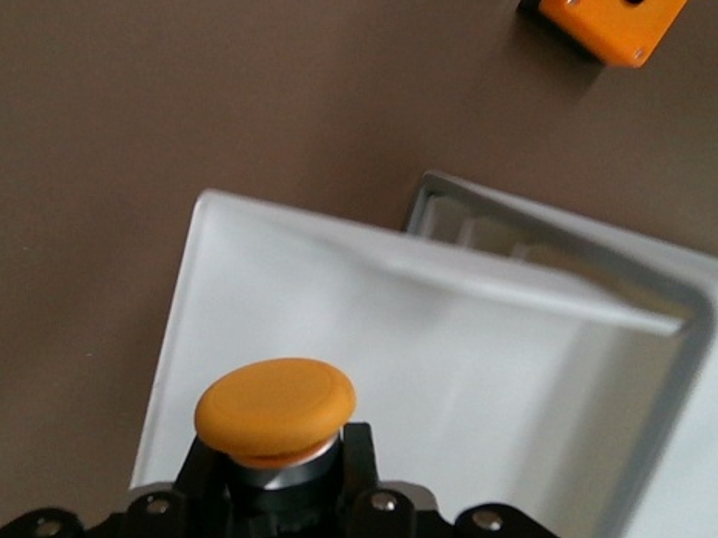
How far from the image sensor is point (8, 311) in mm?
432

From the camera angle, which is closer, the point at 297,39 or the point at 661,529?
the point at 661,529

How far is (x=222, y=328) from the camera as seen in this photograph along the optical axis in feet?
0.80

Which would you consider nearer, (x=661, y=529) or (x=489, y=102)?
(x=661, y=529)

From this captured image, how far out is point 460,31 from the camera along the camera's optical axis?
17.24 inches

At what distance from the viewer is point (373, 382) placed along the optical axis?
0.878 ft

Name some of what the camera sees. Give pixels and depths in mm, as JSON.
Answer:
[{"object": "button", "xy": [276, 407], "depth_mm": 139}]

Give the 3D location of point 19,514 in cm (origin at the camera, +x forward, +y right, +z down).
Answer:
(48.8, -28.1, 20.3)

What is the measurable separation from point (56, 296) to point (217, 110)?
0.606 feet

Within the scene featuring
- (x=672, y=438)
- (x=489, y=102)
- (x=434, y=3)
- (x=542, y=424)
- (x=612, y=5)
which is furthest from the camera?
(x=489, y=102)

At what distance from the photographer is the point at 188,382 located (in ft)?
0.82

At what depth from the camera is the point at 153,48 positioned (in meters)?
0.39

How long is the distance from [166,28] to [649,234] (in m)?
0.44

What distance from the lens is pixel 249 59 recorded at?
410 millimetres

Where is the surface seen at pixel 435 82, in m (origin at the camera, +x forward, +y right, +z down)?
(0.447, 0.057, -0.141)

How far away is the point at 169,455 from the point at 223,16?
28.8 centimetres

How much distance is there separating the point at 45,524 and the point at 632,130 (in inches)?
20.09

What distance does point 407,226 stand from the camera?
47.3 centimetres
